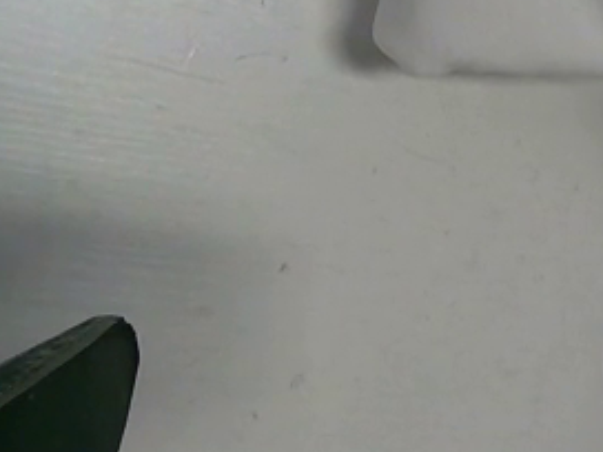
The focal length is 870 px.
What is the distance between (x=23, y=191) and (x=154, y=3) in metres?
0.064

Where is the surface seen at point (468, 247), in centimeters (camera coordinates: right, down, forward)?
(6.5, 0.8, 33.1)

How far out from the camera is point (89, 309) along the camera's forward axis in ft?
0.886

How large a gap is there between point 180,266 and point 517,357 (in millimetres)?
159

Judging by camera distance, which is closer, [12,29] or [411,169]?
[12,29]

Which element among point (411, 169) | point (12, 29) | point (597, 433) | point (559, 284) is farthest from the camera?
point (597, 433)

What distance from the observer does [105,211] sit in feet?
0.863

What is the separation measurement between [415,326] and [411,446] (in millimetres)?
54

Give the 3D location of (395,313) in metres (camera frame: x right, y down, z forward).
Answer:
(0.036, 0.033, 0.324)

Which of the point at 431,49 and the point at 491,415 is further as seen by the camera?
the point at 491,415

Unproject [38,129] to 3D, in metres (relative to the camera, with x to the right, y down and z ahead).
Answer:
(-0.071, -0.026, 0.248)

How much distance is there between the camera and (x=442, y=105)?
0.305m

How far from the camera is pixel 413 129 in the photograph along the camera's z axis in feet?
0.993

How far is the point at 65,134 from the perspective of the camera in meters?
0.251

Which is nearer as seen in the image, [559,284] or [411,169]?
[411,169]

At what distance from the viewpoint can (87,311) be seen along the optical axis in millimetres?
270

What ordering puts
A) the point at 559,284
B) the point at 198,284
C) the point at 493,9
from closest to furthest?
the point at 493,9, the point at 198,284, the point at 559,284

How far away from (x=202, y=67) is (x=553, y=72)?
0.361 ft

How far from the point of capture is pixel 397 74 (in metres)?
0.294

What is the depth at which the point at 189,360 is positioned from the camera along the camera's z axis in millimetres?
290

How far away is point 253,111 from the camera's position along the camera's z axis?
0.901ft

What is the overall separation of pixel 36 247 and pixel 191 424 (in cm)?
8.3

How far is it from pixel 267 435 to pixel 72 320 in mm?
86
